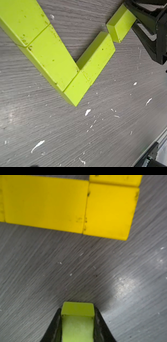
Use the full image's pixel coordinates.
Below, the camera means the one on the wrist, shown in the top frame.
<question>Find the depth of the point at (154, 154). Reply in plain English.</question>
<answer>The range from the camera to the point at (154, 154) is 22.2 inches.</answer>
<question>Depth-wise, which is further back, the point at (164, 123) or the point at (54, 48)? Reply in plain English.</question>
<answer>Checking the point at (164, 123) against the point at (54, 48), the farther from the camera turns out to be the point at (164, 123).</answer>
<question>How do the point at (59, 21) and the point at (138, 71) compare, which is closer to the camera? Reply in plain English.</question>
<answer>From the camera's viewpoint, the closer of the point at (59, 21) and the point at (138, 71) is the point at (59, 21).</answer>
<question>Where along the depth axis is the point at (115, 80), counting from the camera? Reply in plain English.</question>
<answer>The camera sees the point at (115, 80) at a depth of 11.8 inches.</answer>
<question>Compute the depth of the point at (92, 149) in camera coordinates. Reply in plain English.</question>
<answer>In camera coordinates, the point at (92, 149) has a depth of 11.9 inches.</answer>
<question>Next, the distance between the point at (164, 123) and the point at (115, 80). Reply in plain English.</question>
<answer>The distance from the point at (164, 123) to the point at (115, 80) is 16.9 inches.</answer>
